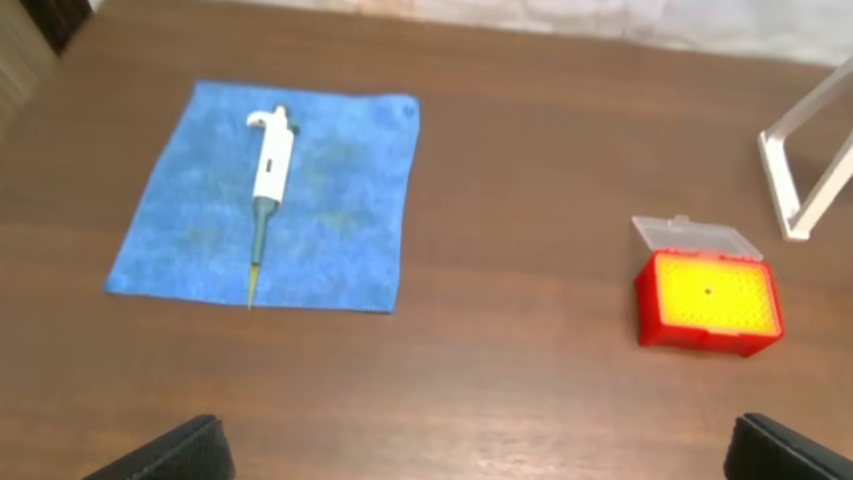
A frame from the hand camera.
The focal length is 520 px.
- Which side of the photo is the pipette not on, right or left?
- right
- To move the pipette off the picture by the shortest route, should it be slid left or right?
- left
